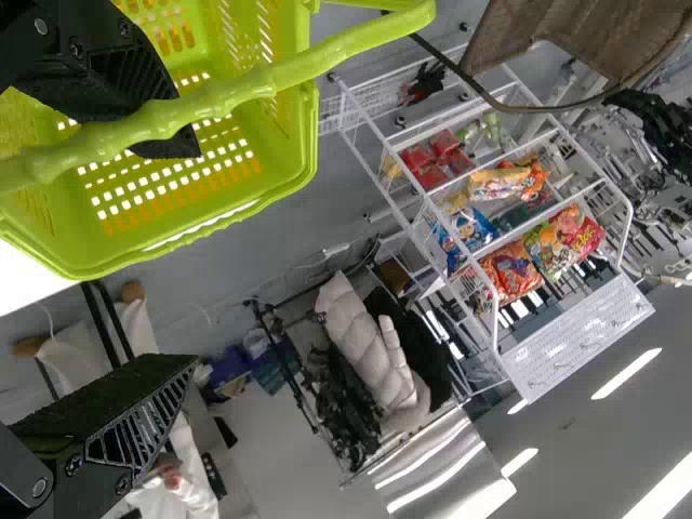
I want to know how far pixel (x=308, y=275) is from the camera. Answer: ~3.56 meters
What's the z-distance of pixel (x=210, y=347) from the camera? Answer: ~3.74 meters
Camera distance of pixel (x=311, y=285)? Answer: ~3.81 meters
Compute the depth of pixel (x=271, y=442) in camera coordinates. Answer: ~4.64 meters
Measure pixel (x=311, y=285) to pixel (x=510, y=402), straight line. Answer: ~5.89 meters
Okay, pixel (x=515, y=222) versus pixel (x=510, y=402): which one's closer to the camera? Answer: Pixel (x=515, y=222)
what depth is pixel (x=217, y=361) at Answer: ~4.01 meters
